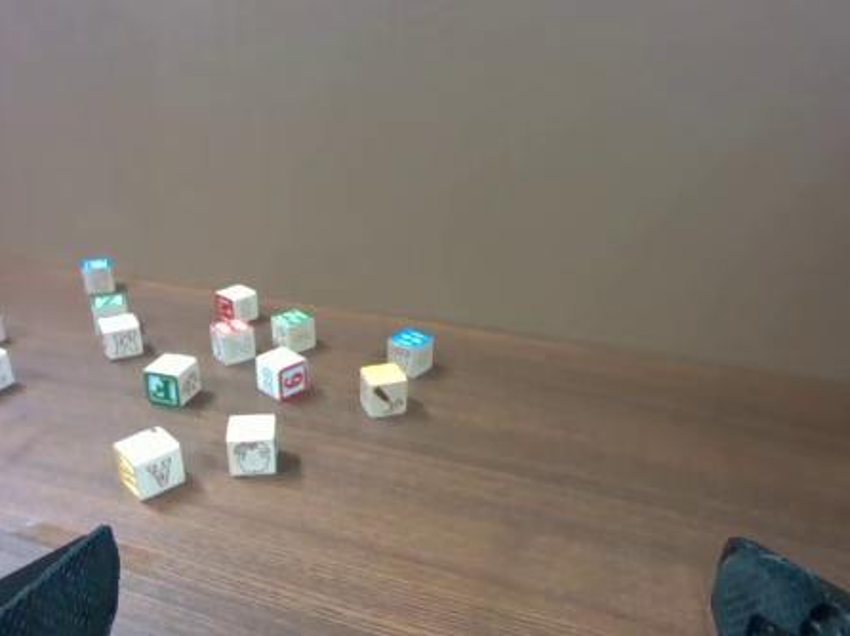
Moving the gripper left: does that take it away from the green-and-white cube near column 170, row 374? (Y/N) N.
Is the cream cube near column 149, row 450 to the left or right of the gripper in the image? Left.
